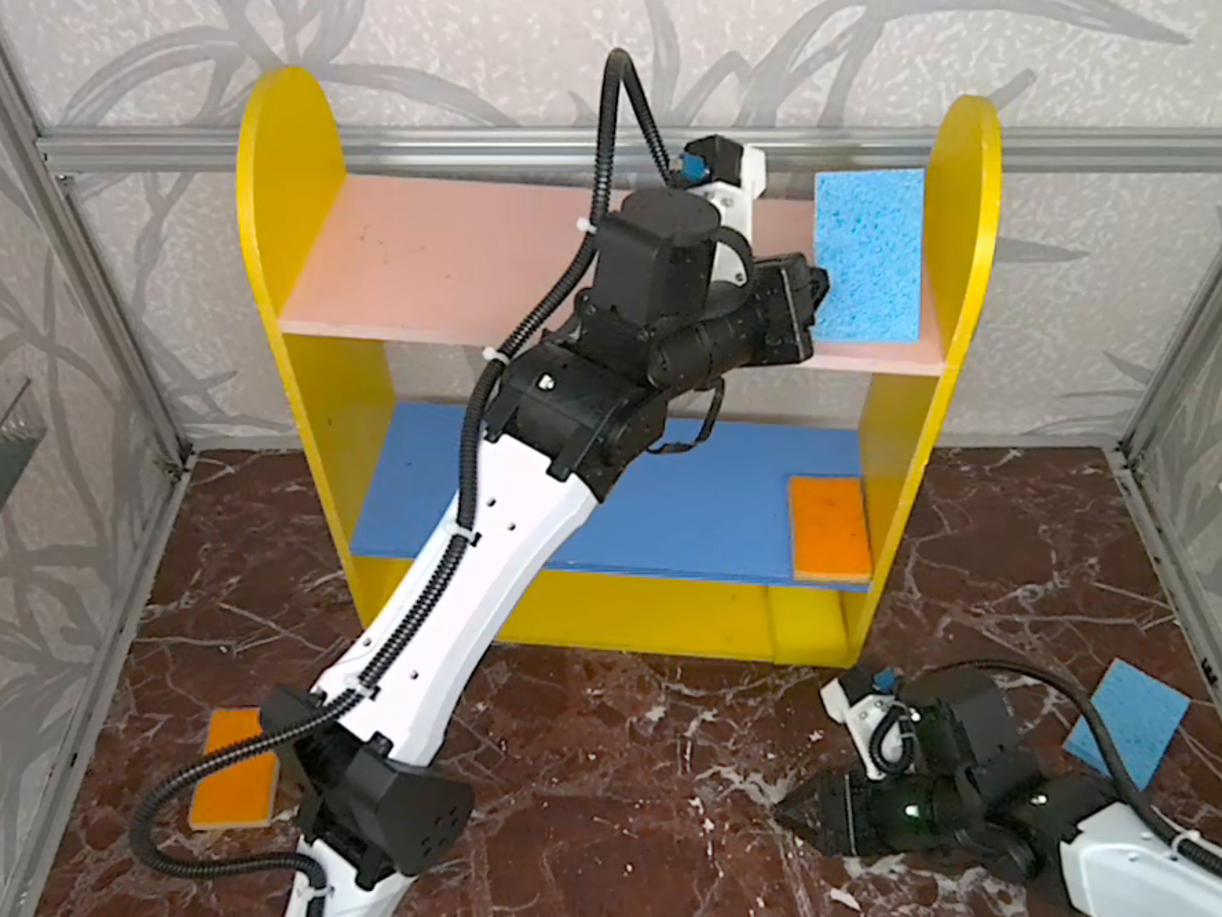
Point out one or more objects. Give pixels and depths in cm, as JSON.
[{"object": "yellow orange sponge", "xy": [827, 515], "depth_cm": 95.9}]
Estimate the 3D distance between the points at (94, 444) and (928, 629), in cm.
93.0
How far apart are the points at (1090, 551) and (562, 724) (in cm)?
63.2
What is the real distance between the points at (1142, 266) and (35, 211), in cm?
114.6
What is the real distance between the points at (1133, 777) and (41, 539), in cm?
108.3
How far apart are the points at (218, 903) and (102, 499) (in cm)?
49.3
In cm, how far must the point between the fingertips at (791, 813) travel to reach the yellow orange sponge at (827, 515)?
27.7
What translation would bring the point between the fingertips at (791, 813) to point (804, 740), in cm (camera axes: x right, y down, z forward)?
3.4, -3.6, 12.5
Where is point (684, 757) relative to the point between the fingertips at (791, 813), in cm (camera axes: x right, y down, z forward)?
-8.3, -2.2, 11.2
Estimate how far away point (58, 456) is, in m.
1.047
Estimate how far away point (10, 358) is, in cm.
96.0
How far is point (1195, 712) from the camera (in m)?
0.996
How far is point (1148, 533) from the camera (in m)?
1.185
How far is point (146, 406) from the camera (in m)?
1.180
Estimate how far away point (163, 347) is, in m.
1.164
